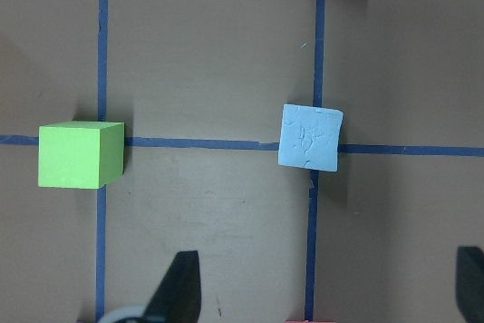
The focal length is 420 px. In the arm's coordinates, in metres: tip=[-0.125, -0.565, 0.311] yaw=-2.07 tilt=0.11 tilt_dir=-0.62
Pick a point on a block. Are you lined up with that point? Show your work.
Block: at (79, 152)
Where the gripper would land: (304, 164)
Error right in the image: about -0.221 m
Error up in the image: about 0.016 m
Image right, in the arm's axes = (cos(yaw), sin(yaw)) = (cos(-2.07), sin(-2.07)) = (-0.479, -0.878)
Image up, in the arm's axes = (-sin(yaw), cos(yaw)) = (0.878, -0.479)
Move = error right * image right + error up * image up = -0.221 * (-0.479, -0.878) + 0.016 * (0.878, -0.479) = (0.120, 0.186) m
Target = tip + move = (-0.125, -0.565) + (0.120, 0.186) = (-0.005, -0.379) m
Distance to move = sqrt(0.120^2 + 0.186^2) = 0.221 m
Lined up (within 0.02 m)? 0.221 >= 0.02, so no
